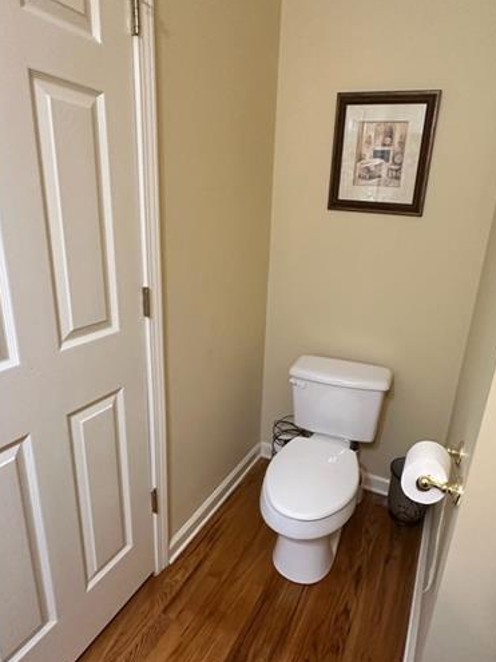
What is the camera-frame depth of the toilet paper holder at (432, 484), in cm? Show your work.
Opposite edges: (456, 448), (457, 504)
Physical span across the line of sight ≈ 12.1 cm
Span in the image = √((457 − 456)² + (504 − 448)²) = 56 px
Focal length ≈ 400 px
Distance from the camera = focal length × physical span / span in the image = 400 × 12.1 / 56 = 86.4 cm
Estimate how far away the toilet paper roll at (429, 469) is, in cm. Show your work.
Opposite edges: (426, 440), (427, 506)
Physical span across the line of sight ≈ 14.6 cm
Span in the image = √((427 − 426)² + (506 − 440)²) = 66 px
Distance from the camera = focal length × physical span / span in the image = 400 × 14.6 / 66 = 88.5 cm
